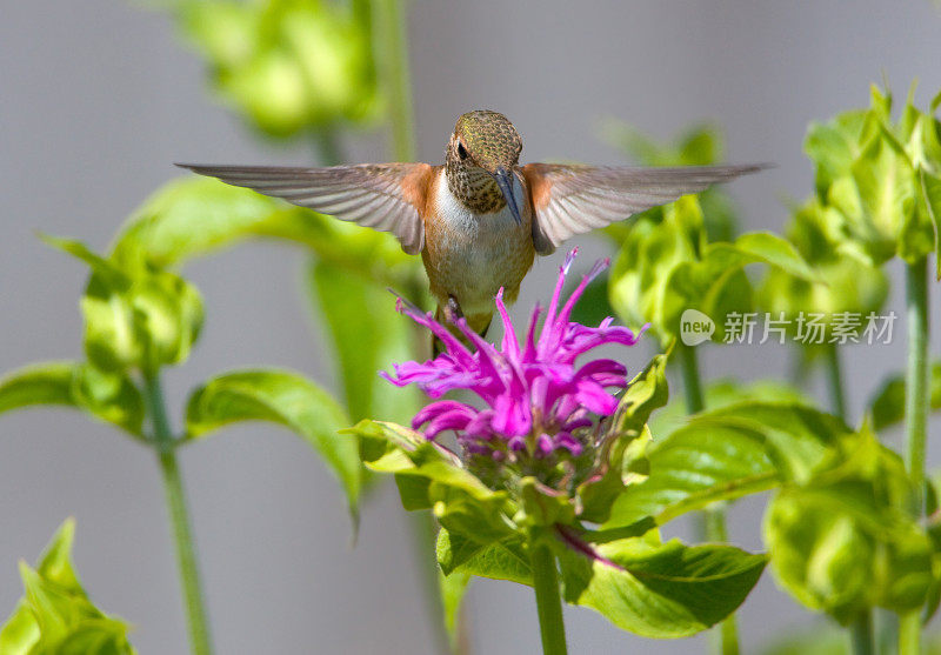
Operator: For this image, is the green stem seen at (x=916, y=378) less than 200 mm away from the camera? Reply YES or NO.
Robot: NO.
Operator: depth of the blurred green leaf seen at (x=252, y=216)
Robot: About 392 mm.
Operator: Let me know whether the spot at (x=335, y=41) is farther from the camera than 700 mm. Reply YES or NO.
Robot: NO.
Operator: How far off is the hummingbird from whoever took this picture?
Robot: About 376 mm.
